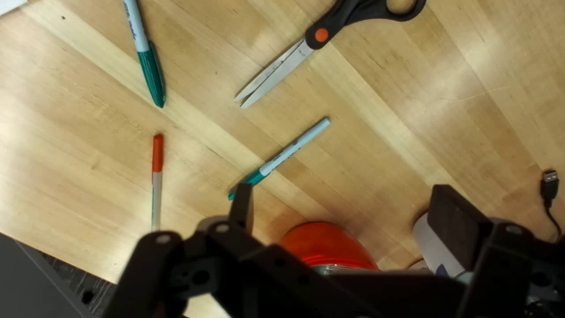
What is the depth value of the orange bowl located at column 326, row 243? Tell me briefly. Roughly 14.0 in from the viewpoint.
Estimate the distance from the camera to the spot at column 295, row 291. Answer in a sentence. The spot at column 295, row 291 sits about 3.1 in away.
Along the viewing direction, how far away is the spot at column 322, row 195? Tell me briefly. About 14.9 in.
